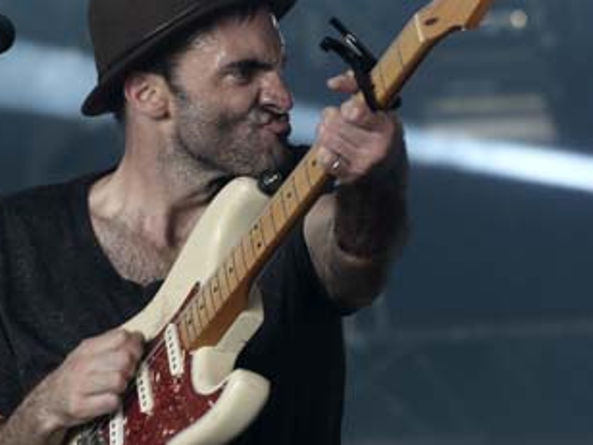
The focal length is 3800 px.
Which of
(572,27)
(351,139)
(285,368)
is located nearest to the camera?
(351,139)

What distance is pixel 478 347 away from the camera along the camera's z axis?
11522mm

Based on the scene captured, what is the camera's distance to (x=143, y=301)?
4.62 meters

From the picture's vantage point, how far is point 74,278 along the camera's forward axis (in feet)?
15.3

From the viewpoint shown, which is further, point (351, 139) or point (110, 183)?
point (110, 183)

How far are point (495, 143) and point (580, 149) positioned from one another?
27 centimetres

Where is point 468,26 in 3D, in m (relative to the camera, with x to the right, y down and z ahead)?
(0.17, -0.19, 3.67)

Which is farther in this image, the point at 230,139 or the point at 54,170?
the point at 54,170

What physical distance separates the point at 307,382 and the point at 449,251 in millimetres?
7026

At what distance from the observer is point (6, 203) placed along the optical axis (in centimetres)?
482

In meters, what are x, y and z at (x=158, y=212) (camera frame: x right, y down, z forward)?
(-0.17, -0.01, 4.75)

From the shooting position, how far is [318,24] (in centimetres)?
1138

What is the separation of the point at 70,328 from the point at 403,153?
2.76 ft

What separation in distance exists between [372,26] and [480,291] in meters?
0.88

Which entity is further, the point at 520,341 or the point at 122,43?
the point at 520,341

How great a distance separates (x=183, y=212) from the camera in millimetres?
4758

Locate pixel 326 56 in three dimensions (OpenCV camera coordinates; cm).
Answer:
(9, -50, 1145)

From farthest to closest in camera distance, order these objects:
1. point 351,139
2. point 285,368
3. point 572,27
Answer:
1. point 572,27
2. point 285,368
3. point 351,139

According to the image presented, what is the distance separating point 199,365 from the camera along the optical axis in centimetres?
419

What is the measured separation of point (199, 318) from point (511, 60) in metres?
7.06

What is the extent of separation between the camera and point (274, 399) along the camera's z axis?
175 inches

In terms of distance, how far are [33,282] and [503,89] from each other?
21.9 feet

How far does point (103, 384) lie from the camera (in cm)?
425
